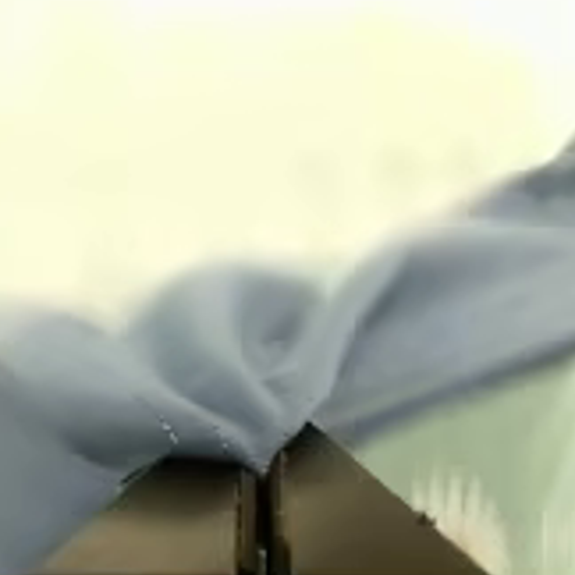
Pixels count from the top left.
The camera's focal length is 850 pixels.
[request] I need to know: is point x=33, y=204 over 95 cm from the camera?
A. No
B. Yes
[reply] A
[request] From where this photo was taken, how far away is point x=470, y=466?
A. 12.4 cm
B. 130.1 cm
C. 27.1 cm
D. 59.4 cm
[reply] D
[request] Nearer to camera: point x=523, y=26, or point x=381, y=44?
A. point x=381, y=44
B. point x=523, y=26
[reply] A
